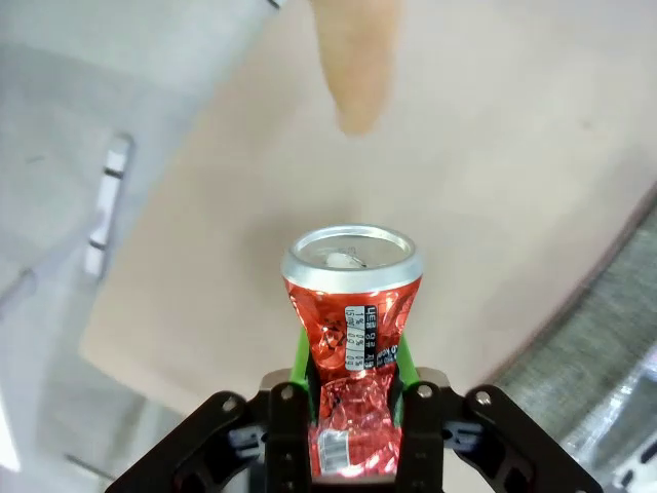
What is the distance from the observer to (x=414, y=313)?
22.4 centimetres

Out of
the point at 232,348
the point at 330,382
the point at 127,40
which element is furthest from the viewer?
the point at 127,40

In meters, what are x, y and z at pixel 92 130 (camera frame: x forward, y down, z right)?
(0.838, -0.331, -0.656)

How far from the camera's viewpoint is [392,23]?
5.90 inches

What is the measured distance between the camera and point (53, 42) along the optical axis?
722 mm

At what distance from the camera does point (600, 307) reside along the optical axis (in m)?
0.214

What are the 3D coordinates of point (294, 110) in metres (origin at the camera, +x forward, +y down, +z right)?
(0.164, -0.065, -0.017)

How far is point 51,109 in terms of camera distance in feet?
2.604

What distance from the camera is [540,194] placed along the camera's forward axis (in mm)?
200

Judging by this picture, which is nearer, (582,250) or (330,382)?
(330,382)

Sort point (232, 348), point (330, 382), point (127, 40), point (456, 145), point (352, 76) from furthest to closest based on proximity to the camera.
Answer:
point (127, 40)
point (232, 348)
point (456, 145)
point (352, 76)
point (330, 382)

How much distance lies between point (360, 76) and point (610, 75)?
0.167 m

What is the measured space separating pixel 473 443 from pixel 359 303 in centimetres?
5.6

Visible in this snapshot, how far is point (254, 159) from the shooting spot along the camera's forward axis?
0.171 metres

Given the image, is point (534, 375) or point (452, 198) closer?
point (452, 198)

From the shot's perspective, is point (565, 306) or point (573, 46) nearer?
point (573, 46)

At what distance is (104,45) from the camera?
0.760 metres

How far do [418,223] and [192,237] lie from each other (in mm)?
120

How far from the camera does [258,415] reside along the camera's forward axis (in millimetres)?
103

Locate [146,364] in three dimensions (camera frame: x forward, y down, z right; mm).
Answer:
(217, 74, -122)

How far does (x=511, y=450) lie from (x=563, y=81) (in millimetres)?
195

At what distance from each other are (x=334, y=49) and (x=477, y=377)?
0.801 feet

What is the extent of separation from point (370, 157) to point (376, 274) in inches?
3.30
